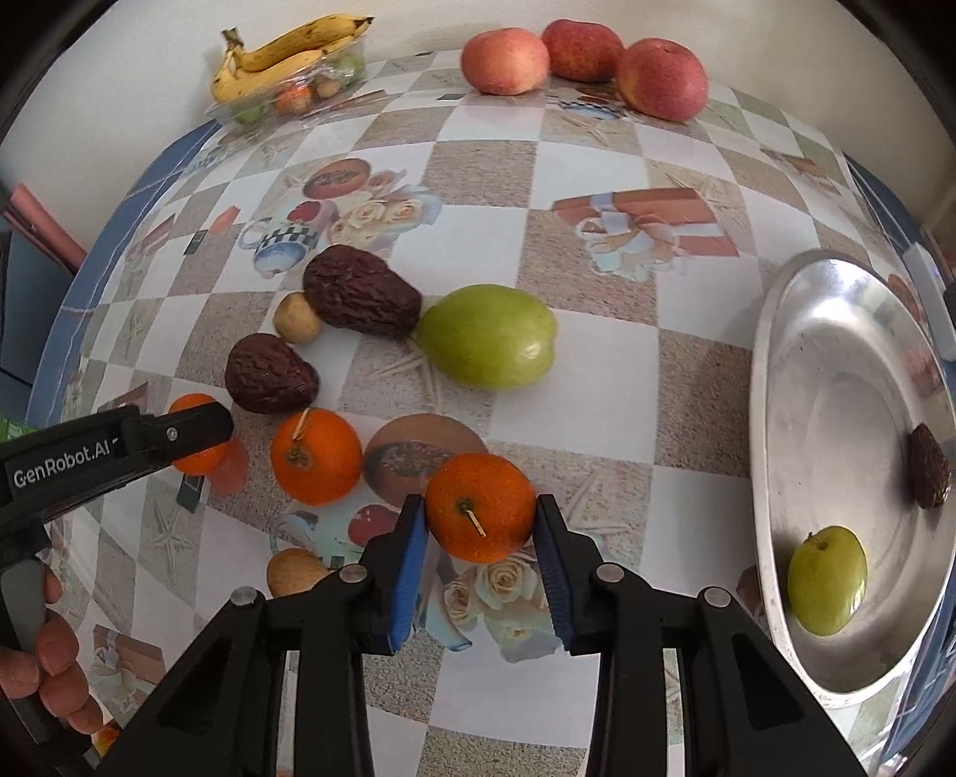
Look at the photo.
Width-wise, the green fruit at pixel (489, 335) comes in at 0.049 m.
The dark wrinkled fruit at pixel (267, 379) is at a depth of 0.133 m.
